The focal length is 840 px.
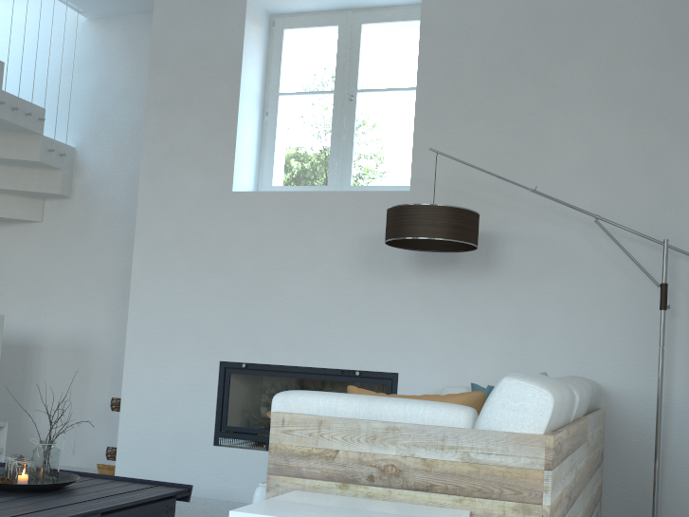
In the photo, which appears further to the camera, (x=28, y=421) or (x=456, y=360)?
(x=28, y=421)

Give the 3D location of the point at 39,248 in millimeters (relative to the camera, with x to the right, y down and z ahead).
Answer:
(-2214, -71, 6265)

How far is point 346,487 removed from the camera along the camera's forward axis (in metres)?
2.29

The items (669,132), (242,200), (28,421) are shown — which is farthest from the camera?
(28,421)

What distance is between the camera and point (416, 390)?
4571 mm

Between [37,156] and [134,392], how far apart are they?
1.87m

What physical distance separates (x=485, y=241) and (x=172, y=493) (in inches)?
81.4

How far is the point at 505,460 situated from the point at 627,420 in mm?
2273

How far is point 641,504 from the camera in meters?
4.08

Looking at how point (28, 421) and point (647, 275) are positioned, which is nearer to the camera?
point (647, 275)

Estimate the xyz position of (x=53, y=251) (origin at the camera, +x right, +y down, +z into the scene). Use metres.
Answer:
(-2.10, -0.04, 6.21)

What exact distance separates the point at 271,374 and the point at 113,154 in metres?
2.24

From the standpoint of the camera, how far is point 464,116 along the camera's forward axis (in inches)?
184

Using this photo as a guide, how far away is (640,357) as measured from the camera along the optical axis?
4.17 metres

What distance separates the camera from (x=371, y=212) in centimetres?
481

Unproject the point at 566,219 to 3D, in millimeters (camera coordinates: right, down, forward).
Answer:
(1173, -206, 4404)

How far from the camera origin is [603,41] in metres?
4.46

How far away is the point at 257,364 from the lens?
4.95m

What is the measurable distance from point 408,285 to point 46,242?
9.77 feet

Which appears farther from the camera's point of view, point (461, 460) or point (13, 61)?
point (13, 61)

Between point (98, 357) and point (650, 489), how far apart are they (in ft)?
12.4

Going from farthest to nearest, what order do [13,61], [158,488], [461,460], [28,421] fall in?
[13,61], [28,421], [158,488], [461,460]

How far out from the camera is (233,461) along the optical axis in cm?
490
